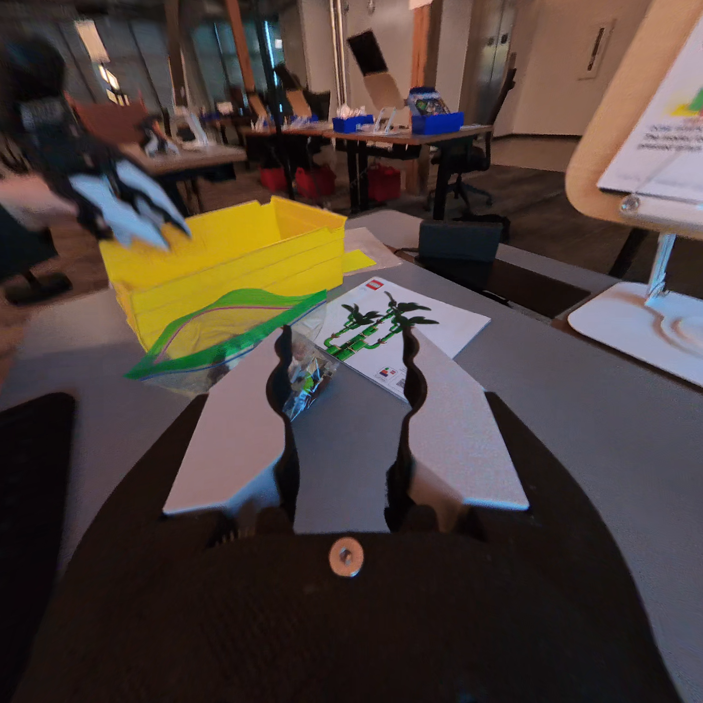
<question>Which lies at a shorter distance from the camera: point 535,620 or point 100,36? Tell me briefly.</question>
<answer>Point 535,620, it seems.</answer>
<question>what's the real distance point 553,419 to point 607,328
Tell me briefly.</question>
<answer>Around 7in, point to point.</answer>
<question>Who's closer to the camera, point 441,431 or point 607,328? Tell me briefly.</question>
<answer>Closer: point 441,431</answer>
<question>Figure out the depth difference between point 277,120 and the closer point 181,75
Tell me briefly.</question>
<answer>46in.</answer>
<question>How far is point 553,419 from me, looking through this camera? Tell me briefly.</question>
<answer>About 10in from the camera.</answer>
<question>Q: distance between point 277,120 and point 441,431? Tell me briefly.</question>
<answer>I'd say 133in.</answer>
